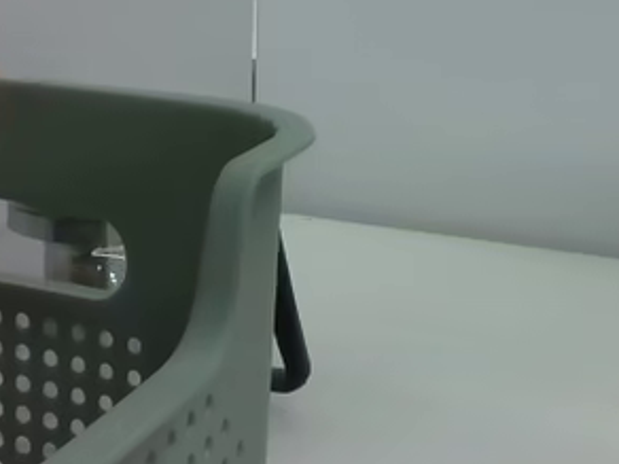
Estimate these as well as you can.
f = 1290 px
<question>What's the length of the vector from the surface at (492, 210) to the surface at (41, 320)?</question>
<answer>21.8 inches</answer>
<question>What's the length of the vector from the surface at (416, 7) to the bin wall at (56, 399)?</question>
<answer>21.7 inches</answer>
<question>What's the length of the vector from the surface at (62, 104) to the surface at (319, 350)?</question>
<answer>13.4 inches</answer>
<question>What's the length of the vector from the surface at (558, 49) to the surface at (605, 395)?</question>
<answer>11.6 inches</answer>
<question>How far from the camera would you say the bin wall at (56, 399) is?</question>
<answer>15.5 inches</answer>
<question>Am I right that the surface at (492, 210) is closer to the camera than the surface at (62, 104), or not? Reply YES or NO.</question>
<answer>NO</answer>
